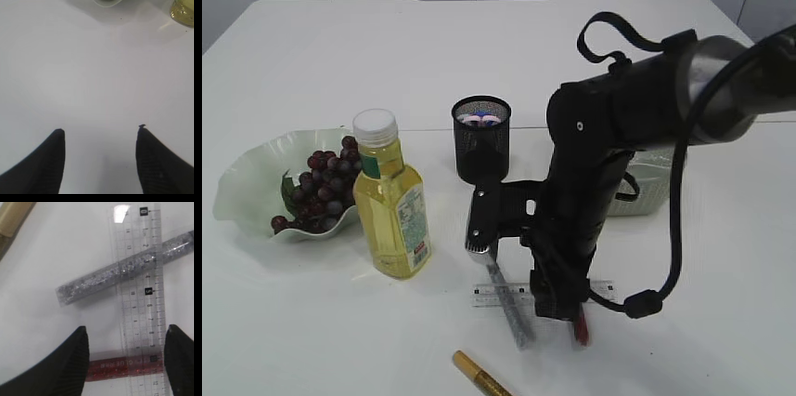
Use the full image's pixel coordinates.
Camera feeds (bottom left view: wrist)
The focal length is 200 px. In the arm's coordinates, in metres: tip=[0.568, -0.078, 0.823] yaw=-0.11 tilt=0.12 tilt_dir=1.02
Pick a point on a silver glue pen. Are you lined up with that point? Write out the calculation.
Silver glue pen: at (102, 279)
Going straight down, the gripper lands at: (124, 316)
Error right in the image: about -0.014 m
Error up in the image: about 0.026 m
Image right, in the arm's axes = (cos(yaw), sin(yaw)) = (cos(-0.11), sin(-0.11)) = (0.994, -0.110)
Image up, in the arm's axes = (-sin(yaw), cos(yaw)) = (0.110, 0.994)
Move = error right * image right + error up * image up = -0.014 * (0.994, -0.110) + 0.026 * (0.110, 0.994) = (-0.011, 0.027) m
Target = tip + move = (0.568, -0.078) + (-0.011, 0.027) = (0.557, -0.051) m
Distance to move = sqrt((-0.011)^2 + 0.027^2) = 0.029 m
Lined up (within 0.02 m)? 0.029 >= 0.02, so no
